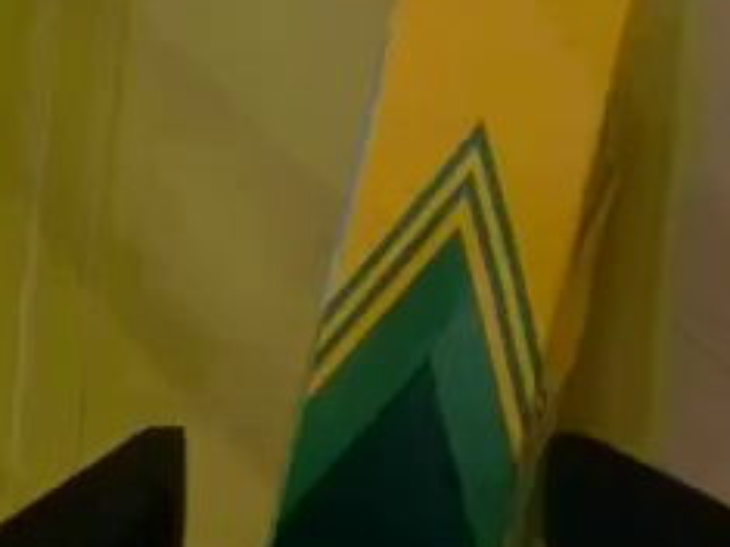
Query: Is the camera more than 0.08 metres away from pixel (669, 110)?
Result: Yes.
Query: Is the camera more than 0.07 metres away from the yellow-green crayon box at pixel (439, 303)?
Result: Yes.
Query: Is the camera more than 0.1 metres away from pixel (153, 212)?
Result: Yes.
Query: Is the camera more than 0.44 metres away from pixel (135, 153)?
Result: No.
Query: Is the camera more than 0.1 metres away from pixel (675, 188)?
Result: Yes.
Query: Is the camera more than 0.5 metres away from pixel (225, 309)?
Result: No.
